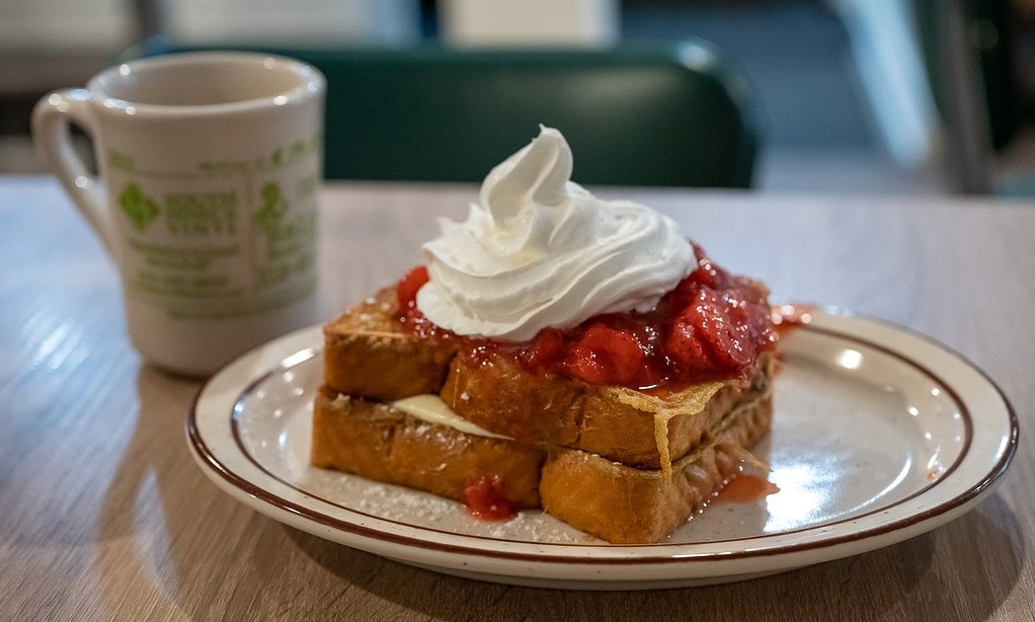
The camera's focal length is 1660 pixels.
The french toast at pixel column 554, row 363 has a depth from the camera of 49.0 cm.
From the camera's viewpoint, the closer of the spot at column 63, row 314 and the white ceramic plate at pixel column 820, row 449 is the white ceramic plate at pixel column 820, row 449.
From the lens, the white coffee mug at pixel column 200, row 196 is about 56.9 cm away.
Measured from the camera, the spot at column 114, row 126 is 56.3 cm away.
